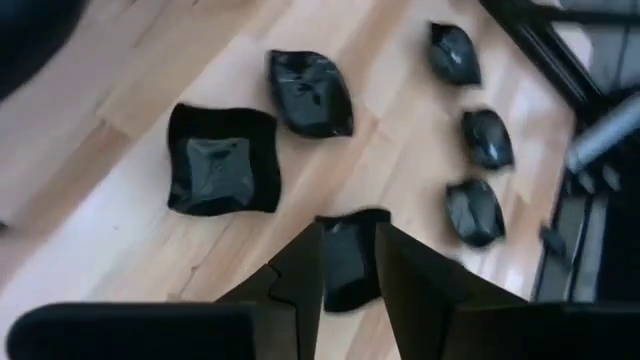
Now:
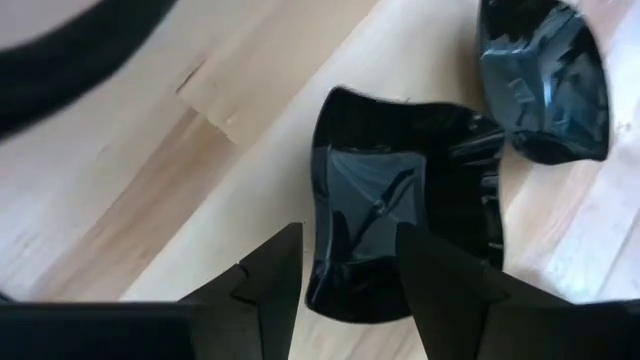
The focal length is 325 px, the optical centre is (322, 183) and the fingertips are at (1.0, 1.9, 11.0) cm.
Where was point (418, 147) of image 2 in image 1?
[242, 133]
